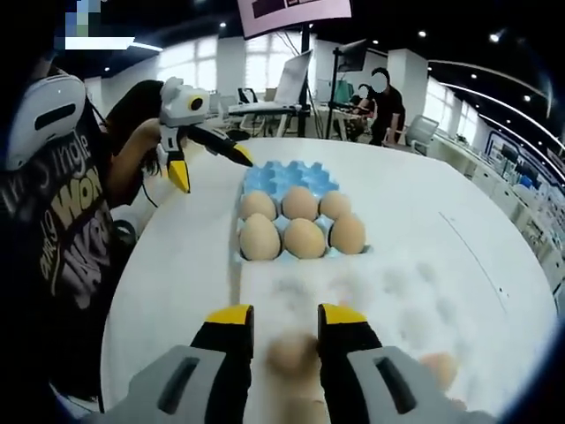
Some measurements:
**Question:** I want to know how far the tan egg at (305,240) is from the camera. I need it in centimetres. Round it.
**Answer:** 18

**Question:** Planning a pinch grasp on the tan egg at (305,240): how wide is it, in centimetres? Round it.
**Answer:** 4

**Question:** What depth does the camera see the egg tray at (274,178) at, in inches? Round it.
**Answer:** 11

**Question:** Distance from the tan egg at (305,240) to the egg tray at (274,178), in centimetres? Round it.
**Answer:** 14

